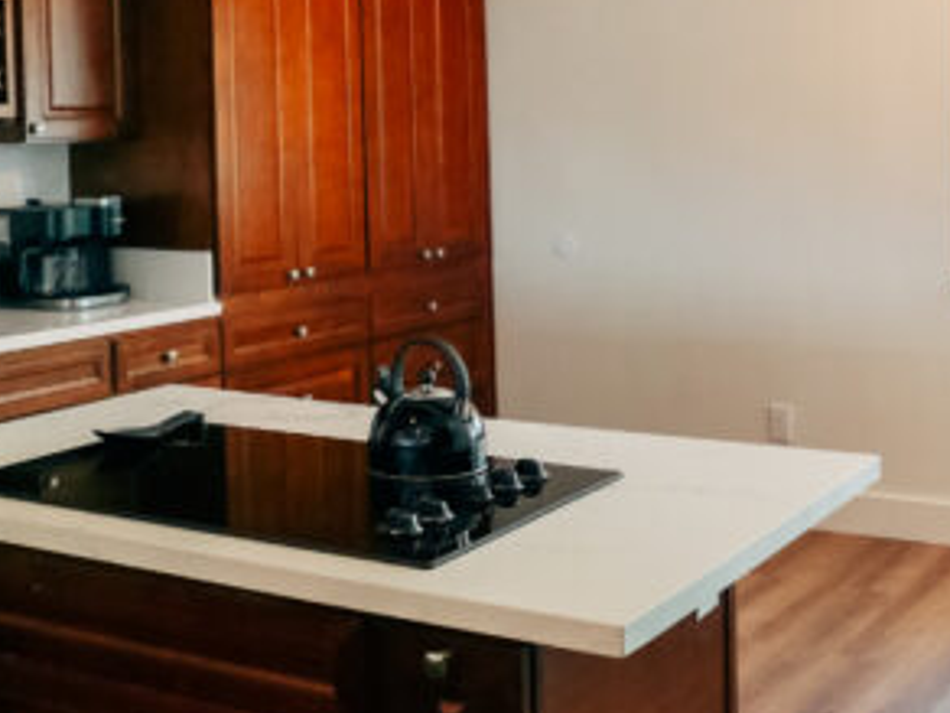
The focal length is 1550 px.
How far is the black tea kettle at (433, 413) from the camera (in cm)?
225.8
